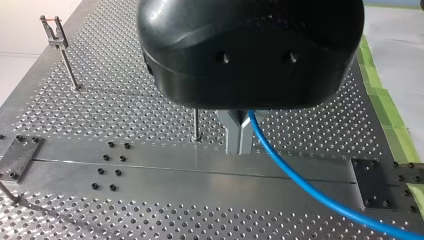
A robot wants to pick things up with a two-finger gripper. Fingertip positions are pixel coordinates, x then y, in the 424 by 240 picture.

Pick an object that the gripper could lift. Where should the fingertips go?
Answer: [[41, 26], [73, 33]]

